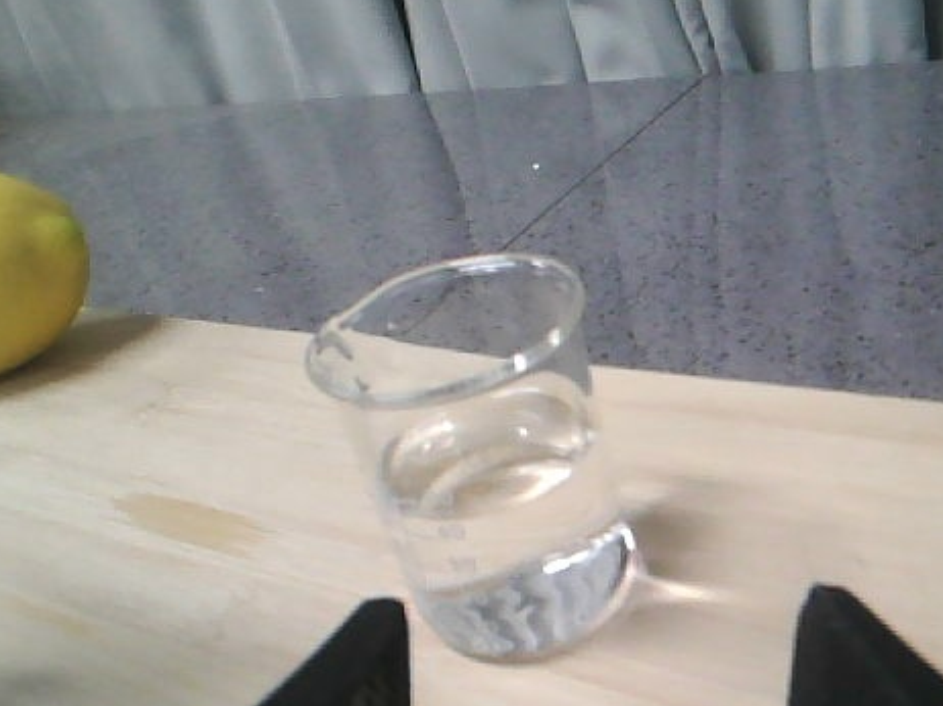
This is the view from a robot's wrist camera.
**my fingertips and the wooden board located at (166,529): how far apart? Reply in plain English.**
16.4 cm in a straight line.

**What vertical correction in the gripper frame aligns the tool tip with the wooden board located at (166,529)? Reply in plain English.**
It's 4.5 cm down in the gripper's frame.

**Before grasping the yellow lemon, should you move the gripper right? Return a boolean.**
False

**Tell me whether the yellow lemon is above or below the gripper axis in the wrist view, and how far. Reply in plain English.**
Moving 0.6 cm up aligns it.

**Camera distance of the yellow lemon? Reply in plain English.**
It's roughly 31.2 cm from the lens.

